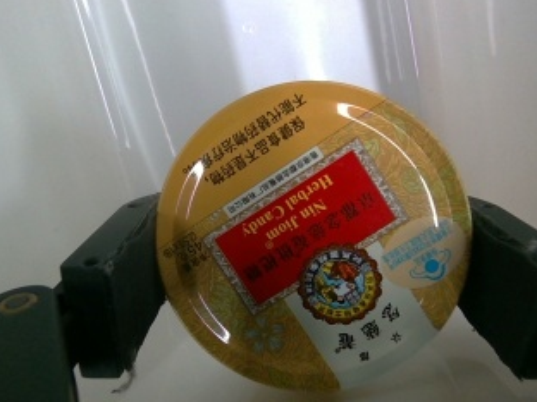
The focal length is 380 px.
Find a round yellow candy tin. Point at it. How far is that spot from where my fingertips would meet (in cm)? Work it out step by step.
Where the fingertips would meet: pixel (304, 217), depth ~ 11.2 cm
Round yellow candy tin: pixel (314, 224), depth ~ 7.9 cm
Forward = object depth - fingertip depth = 7.9 - 11.2 = -3.3 cm
Right of the fingertips ~ 0.0 cm
Down from the fingertips ~ 0.0 cm
Distance = sqrt(forward**2 + right**2 + down**2) = sqrt((-3.3)**2 + 0.0**2 + 0.0**2) = 3.3 cm
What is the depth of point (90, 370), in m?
0.07
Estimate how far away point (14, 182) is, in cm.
17.9
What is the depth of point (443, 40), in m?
0.18
